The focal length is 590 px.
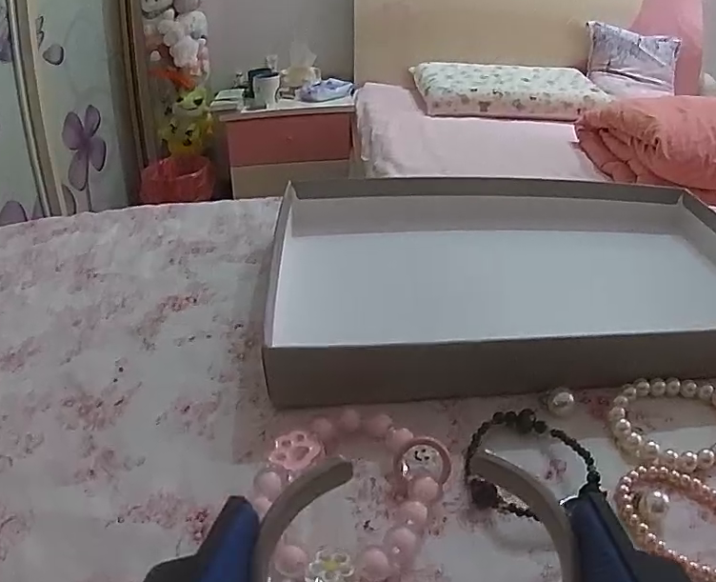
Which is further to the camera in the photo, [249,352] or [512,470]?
[249,352]

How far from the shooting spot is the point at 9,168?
1297 mm

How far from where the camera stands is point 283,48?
7.136ft

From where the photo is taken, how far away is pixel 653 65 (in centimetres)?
204.1

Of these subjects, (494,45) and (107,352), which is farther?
(494,45)

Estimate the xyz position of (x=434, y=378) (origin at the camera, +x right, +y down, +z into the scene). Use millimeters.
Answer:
(35, 39, 261)

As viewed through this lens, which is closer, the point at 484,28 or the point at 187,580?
the point at 187,580

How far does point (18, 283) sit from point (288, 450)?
0.933 ft

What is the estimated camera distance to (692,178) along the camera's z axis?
1.145m

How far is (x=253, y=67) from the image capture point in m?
2.204

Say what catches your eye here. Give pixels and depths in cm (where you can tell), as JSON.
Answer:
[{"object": "pink bead bracelet", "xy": [410, 551]}, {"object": "bed", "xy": [468, 140], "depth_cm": 163.0}, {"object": "empty grey cardboard tray", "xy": [544, 364], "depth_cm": 26.0}, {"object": "black bead bracelet", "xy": [514, 444]}, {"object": "white pearl bracelet", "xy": [676, 425]}, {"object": "pink pearl bracelet", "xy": [692, 527]}]

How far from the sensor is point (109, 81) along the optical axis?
1.926 m

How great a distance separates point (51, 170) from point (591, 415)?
1.610m

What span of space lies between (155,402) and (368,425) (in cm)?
10.9

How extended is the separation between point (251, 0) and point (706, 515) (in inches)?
91.04

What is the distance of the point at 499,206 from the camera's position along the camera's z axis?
437 mm

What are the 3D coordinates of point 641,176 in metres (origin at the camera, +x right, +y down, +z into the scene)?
(0.668, -0.290, 1.270)

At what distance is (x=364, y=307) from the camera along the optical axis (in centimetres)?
33.8
